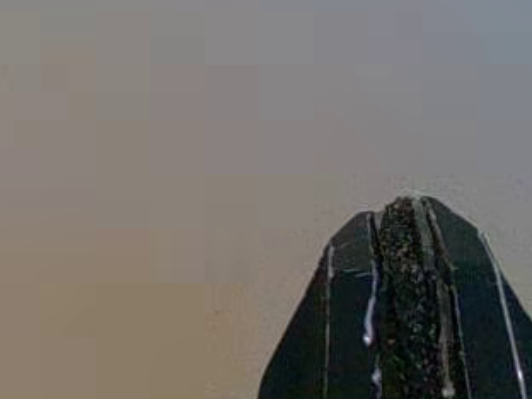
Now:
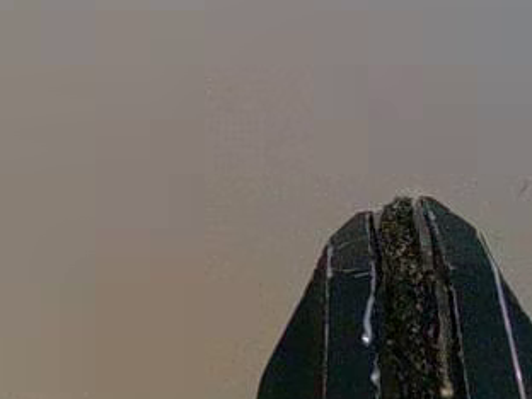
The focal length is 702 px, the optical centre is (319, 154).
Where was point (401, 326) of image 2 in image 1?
on the gripper
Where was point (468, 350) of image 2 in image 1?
on the gripper
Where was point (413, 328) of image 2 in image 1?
on the gripper
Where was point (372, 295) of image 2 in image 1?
on the gripper
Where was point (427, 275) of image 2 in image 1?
on the gripper
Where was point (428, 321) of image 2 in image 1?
on the gripper
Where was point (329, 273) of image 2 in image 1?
on the gripper
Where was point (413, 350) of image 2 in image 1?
on the gripper
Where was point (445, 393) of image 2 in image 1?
on the gripper
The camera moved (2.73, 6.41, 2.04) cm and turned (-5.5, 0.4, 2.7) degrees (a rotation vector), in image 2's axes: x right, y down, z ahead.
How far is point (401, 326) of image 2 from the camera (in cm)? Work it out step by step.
Match in image 1: it moves with the camera, so can't triangulate
Depth ~ 7.8 cm
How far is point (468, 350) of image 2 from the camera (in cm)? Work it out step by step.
Match in image 1: it moves with the camera, so can't triangulate
Depth ~ 7.2 cm
